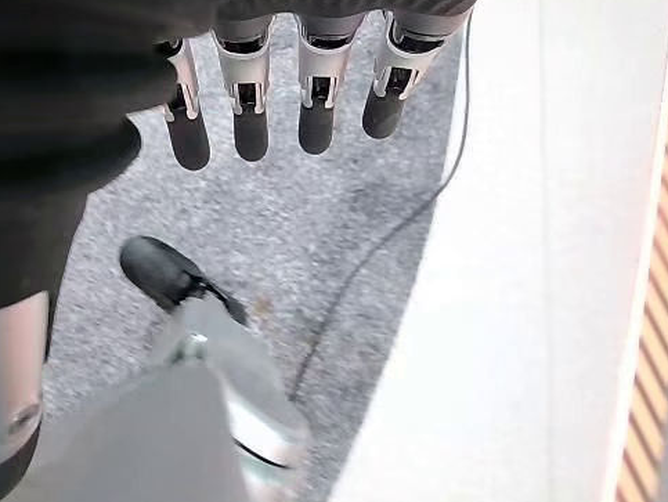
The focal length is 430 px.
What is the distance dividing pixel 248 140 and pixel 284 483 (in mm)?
192

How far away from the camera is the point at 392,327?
2.268 feet

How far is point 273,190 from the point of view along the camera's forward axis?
655 mm

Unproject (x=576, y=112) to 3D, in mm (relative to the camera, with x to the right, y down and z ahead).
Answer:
(440, -255, 871)

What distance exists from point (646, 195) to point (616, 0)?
401mm

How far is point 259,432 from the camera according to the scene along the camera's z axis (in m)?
0.245

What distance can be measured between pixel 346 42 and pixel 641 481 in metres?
0.949

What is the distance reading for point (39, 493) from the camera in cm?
10.5

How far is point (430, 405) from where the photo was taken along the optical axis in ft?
2.288

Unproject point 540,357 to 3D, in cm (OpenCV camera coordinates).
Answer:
(33.3, 17.5, 77.3)

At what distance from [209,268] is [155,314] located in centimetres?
9.6

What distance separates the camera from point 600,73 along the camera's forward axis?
90.4 centimetres

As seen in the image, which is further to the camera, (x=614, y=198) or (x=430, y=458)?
(x=614, y=198)

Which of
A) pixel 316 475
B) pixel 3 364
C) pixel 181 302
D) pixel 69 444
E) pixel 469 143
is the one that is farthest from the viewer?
pixel 469 143

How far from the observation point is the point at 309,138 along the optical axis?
20.8 cm

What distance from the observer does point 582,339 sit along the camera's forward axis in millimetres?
805

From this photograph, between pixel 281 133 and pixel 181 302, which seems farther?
pixel 281 133

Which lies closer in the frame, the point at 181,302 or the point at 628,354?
the point at 181,302

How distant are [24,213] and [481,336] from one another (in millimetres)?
759

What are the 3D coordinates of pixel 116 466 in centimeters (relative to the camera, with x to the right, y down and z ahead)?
(-6.5, 6.5, 12.6)

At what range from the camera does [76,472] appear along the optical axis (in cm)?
11.7

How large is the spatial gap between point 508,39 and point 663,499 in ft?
2.770

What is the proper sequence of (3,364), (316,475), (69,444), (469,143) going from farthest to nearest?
(469,143) > (316,475) > (69,444) > (3,364)
